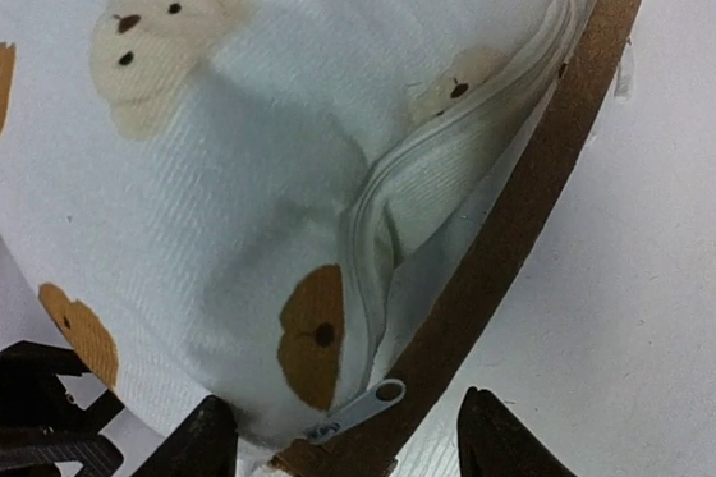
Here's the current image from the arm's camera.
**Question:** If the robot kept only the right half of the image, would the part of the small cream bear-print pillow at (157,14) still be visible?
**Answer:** no

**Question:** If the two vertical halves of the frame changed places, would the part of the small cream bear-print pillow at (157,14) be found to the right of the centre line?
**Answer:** yes

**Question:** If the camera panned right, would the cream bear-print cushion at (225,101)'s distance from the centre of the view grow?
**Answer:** yes

